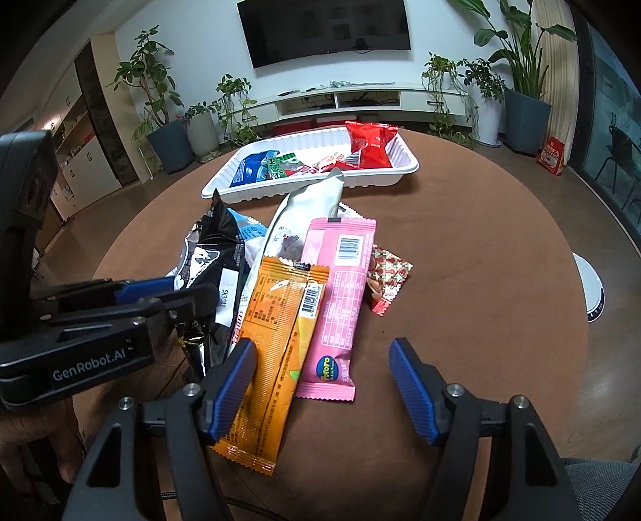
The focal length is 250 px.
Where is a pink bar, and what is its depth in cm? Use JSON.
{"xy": [341, 289], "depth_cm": 14.6}
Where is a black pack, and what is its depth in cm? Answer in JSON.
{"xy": [212, 249], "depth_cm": 15.8}
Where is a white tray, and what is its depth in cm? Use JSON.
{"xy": [380, 177], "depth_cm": 26.8}
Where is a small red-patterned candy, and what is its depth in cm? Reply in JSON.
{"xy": [389, 277], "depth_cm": 18.3}
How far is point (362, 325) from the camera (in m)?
0.171
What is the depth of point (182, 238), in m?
0.295
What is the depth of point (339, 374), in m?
0.135
